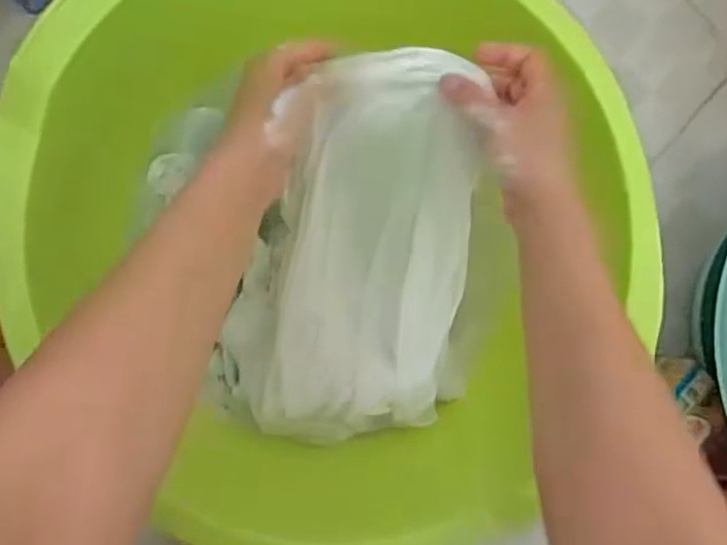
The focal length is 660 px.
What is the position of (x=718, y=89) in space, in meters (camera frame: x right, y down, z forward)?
(0.372, -0.191, 0.686)

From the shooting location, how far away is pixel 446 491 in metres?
0.581

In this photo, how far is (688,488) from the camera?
0.287 metres

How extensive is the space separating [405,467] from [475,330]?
0.137 m

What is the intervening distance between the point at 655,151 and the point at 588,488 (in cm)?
48.5

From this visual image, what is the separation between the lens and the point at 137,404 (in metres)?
0.296

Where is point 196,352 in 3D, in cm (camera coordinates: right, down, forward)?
(-8.4, 4.0, 33.3)

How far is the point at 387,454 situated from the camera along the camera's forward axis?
23.27 inches

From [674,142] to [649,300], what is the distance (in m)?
0.292

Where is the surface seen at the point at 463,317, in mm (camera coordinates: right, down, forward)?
(89, 41, 587)

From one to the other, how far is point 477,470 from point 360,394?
0.140 metres

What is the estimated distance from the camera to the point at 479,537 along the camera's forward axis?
1.869ft

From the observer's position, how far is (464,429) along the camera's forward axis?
58.3 centimetres

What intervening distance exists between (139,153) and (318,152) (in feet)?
0.534

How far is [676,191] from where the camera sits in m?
0.680

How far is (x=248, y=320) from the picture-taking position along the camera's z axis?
0.539m

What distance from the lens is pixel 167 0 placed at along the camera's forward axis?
53.5 centimetres

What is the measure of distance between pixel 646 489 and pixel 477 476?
0.298m

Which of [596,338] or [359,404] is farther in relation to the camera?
[359,404]
